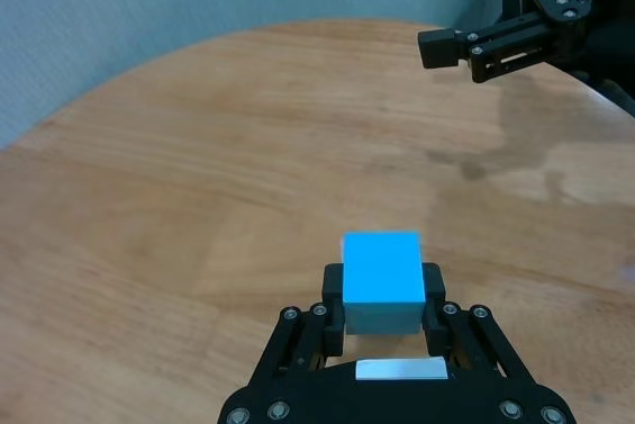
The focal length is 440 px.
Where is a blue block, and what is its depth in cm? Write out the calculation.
Pixel: (383, 282)
Edges: (383, 232), (383, 333)
Size in pixels = 333 - 232 = 101 px
Physical size: about 3.8 cm
Depth = focal length * physical size / size in pixels = 440 * 3.8 / 101 = 16.6 cm
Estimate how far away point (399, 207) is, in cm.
30.3
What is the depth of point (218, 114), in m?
0.385
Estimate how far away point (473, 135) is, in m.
0.335
